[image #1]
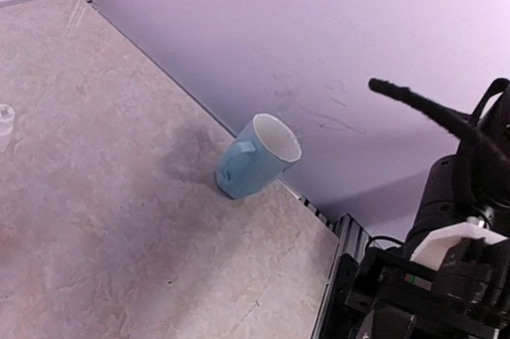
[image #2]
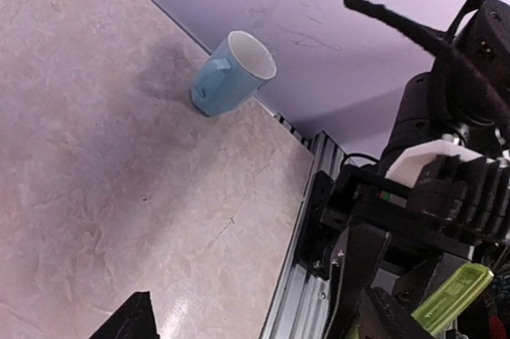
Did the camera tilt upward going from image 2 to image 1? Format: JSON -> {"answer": "yes"}
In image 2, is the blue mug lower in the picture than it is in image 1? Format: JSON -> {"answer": "no"}
